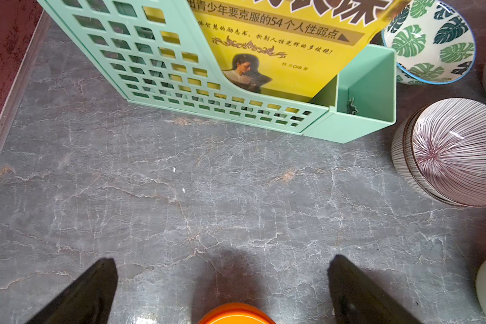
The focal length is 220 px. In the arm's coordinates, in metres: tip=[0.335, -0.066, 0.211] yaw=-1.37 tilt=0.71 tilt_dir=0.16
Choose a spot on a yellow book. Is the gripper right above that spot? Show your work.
Yellow book: at (290, 7)
Going straight down, the gripper lands at: (216, 222)
Gap right in the picture ≈ 0.046 m
Gap up in the picture ≈ 0.140 m
Picture right, in the arm's axes = (cos(yaw), sin(yaw)) = (cos(-1.37), sin(-1.37)) = (0.199, -0.980)
Picture up, in the arm's axes = (-sin(yaw), cos(yaw)) = (0.980, 0.199)
Move = gap right * picture right + gap up * picture up = 0.046 * (0.199, -0.980) + 0.140 * (0.980, 0.199) = (0.146, -0.017) m
Goal = tip + move = (0.335, -0.066) + (0.146, -0.017) = (0.481, -0.083) m
Length of the move = sqrt(0.146^2 + (-0.017)^2) = 0.147 m
Lined up (within 0.02 m)? 0.147 >= 0.02, so no
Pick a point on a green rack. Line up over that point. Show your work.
Green rack: at (154, 57)
Going straight down, the gripper lands at: (216, 222)
Gap right in the picture ≈ -0.058 m
Gap up in the picture ≈ 0.145 m
Picture right, in the arm's axes = (cos(yaw), sin(yaw)) = (cos(-1.37), sin(-1.37)) = (0.199, -0.980)
Picture up, in the arm's axes = (-sin(yaw), cos(yaw)) = (0.980, 0.199)
Move = gap right * picture right + gap up * picture up = -0.058 * (0.199, -0.980) + 0.145 * (0.980, 0.199) = (0.131, 0.086) m
Goal = tip + move = (0.335, -0.066) + (0.131, 0.086) = (0.466, 0.020) m
Length of the move = sqrt(0.131^2 + 0.086^2) = 0.157 m
Lined up before moving (within 0.02 m)? 0.157 >= 0.02, so no
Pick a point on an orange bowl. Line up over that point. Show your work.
Orange bowl: at (235, 322)
Going straight down, the gripper lands at: (216, 222)
Gap right in the picture ≈ 0.017 m
Gap up in the picture ≈ -0.080 m
Picture right, in the arm's axes = (cos(yaw), sin(yaw)) = (cos(-1.37), sin(-1.37)) = (0.199, -0.980)
Picture up, in the arm's axes = (-sin(yaw), cos(yaw)) = (0.980, 0.199)
Move = gap right * picture right + gap up * picture up = 0.017 * (0.199, -0.980) + (-0.080) * (0.980, 0.199) = (-0.075, -0.033) m
Goal = tip + move = (0.335, -0.066) + (-0.075, -0.033) = (0.260, -0.099) m
Length of the move = sqrt((-0.075)^2 + (-0.033)^2) = 0.082 m
Lined up before moving (within 0.02 m)? 0.082 >= 0.02, so no
